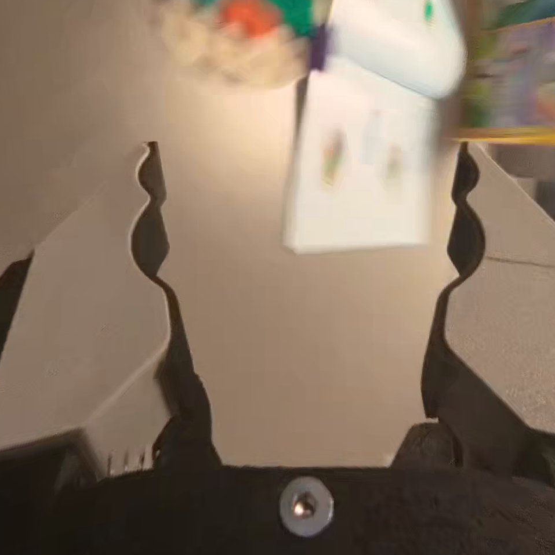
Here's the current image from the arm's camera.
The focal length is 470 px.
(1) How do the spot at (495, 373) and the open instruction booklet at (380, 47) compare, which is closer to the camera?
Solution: Should be the spot at (495, 373).
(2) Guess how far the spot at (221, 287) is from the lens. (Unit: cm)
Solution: Looks like 25.3 centimeters.
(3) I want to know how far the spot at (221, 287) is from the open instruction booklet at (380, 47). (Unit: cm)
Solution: Roughly 19.2 centimeters in a straight line.
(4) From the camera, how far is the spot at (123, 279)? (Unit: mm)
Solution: Depth: 88 millimeters.
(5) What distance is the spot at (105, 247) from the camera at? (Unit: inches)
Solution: It's about 3.7 inches away.
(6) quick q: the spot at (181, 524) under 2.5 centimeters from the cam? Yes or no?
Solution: No
